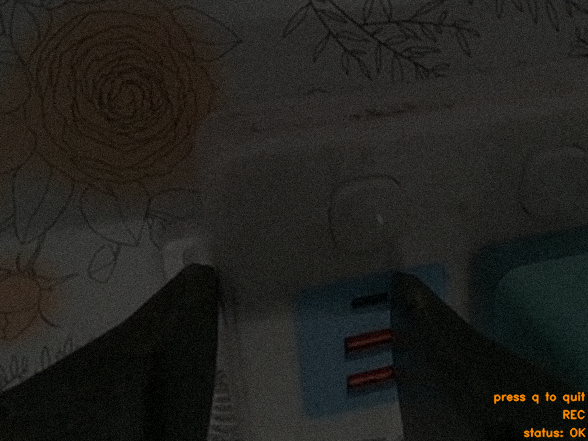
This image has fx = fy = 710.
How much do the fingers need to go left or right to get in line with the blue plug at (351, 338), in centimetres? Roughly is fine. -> right by 1
